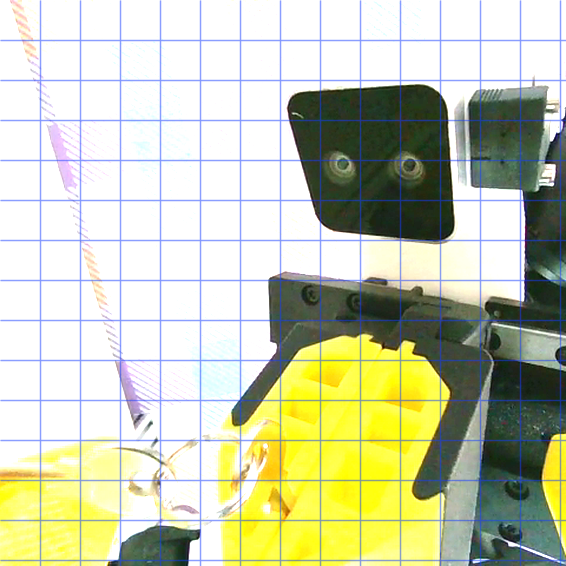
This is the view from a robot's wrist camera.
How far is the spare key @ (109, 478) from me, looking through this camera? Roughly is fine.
3 in
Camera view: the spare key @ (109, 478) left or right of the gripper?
left
